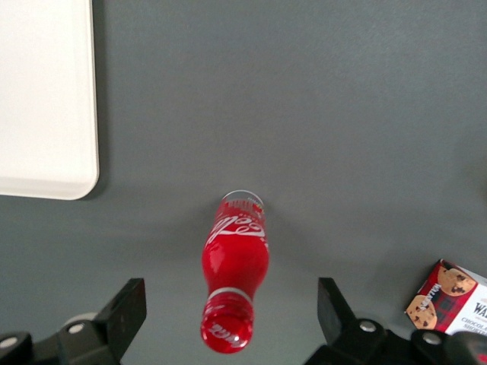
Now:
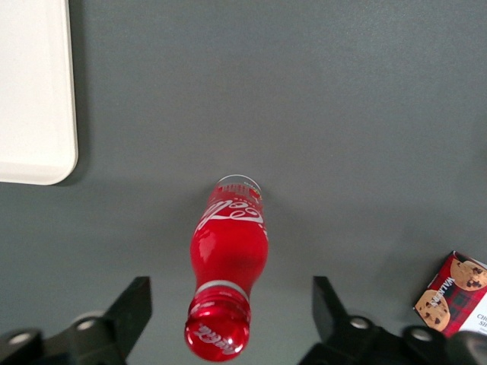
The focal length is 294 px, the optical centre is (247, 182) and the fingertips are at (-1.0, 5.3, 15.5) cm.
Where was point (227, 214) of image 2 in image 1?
[234, 229]
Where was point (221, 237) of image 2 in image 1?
[229, 250]
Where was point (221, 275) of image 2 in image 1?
[228, 283]
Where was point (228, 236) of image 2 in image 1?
[235, 249]
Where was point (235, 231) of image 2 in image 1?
[240, 245]
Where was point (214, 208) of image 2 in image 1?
[222, 224]
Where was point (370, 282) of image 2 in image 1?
[365, 287]
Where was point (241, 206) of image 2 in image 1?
[245, 222]
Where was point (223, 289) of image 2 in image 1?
[231, 295]
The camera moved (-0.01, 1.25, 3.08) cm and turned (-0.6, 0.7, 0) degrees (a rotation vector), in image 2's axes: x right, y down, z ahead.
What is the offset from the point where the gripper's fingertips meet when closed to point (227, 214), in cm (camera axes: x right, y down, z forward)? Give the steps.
Match in image 1: (234, 229)
Lens distortion: small
With the camera's turn undone = (234, 229) rotated by (0.6, -0.7, 0) degrees = (230, 226)
Shift in y = 226 - 214 = 12 px
Pixels from centre = 226 - 182 = 44 px
Depth = (focal length * move down - pixels from centre * move ahead) / shift = (294 * 1.25 - 44 * 3.08) / 12 = (367.5 - 135.52) / 12 = 231.98 / 12 = 19.3 cm
Right of the camera = (x - centre x) * depth / focal length = (227 - 247) * 19.3 / 294 = -1.3 cm
Down from the camera = (y - centre y) * depth / focal length = (214 - 182) * 19.3 / 294 = 2.1 cm
Offset = (right, down, depth) - fingertips = (-1.3, 2.1, 19.3) - (-1.0, 5.3, 15.5) = (-0.3, -3.2, 3.8) cm
Is that point where the fingertips would close? no
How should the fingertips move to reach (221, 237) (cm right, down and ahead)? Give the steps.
Match in image 1: (229, 250)
Lens distortion: small
With the camera's turn undone = (229, 250) rotated by (0.6, -0.7, 0) degrees = (225, 247)
Shift in y = 247 - 237 = 10 px
Pixels from centre = 247 - 182 = 65 px
Depth = (focal length * move down - pixels from centre * move ahead) / shift = (294 * 1.25 - 65 * 3.08) / 10 = (367.5 - 200.2) / 10 = 167.3 / 10 = 16.7 cm
Right of the camera = (x - centre x) * depth / focal length = (221 - 247) * 16.7 / 294 = -1.5 cm
Down from the camera = (y - centre y) * depth / focal length = (237 - 182) * 16.7 / 294 = 3.1 cm
Offset = (right, down, depth) - fingertips = (-1.5, 3.1, 16.7) - (-1.0, 5.3, 15.5) = (-0.5, -2.2, 1.2) cm
Is that point where the fingertips would close? no
